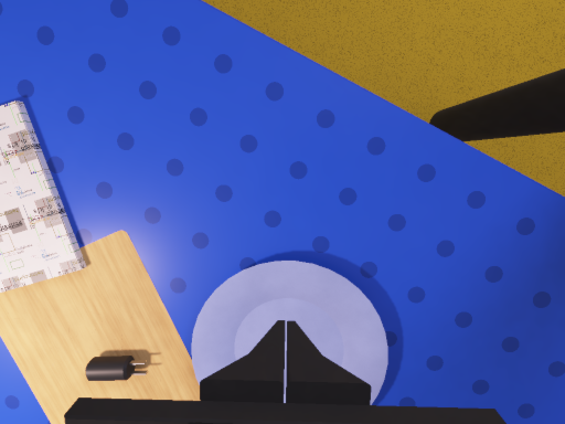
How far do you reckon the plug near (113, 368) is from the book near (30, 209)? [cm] About 19.7 cm.
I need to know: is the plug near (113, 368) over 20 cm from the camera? Yes.
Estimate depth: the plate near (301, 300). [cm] About 39.1 cm.
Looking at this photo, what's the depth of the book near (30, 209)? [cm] About 38.5 cm.
